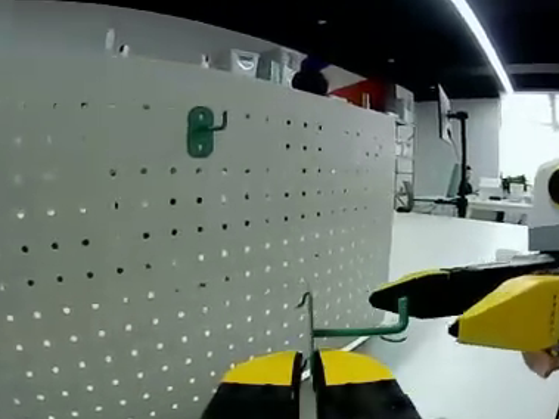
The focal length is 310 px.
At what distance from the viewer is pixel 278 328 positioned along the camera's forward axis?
1.139 ft

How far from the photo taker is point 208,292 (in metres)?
0.28

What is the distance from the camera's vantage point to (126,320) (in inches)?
9.01

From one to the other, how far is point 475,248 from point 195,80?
1175 mm

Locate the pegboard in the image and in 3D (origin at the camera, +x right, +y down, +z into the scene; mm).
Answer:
(90, 286), at (-149, 60, 208)

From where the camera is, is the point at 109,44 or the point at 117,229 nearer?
the point at 117,229

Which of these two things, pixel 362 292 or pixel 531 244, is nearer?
pixel 531 244

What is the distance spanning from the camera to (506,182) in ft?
10.44

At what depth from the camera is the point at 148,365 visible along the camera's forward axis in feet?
0.80

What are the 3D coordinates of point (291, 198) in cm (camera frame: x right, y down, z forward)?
(1.3, -1.2, 34.1)

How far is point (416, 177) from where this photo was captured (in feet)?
15.99

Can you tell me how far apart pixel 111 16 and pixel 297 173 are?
2.87m

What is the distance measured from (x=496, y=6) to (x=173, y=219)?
384.5 cm

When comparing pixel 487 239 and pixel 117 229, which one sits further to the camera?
pixel 487 239

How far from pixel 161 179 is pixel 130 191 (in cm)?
2.8

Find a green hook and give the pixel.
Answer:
(356, 331)

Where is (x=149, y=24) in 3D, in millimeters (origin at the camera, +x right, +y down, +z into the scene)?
(-1243, -1701, 2353)

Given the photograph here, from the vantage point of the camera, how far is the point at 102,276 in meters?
0.21

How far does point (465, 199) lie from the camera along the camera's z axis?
194.6 cm
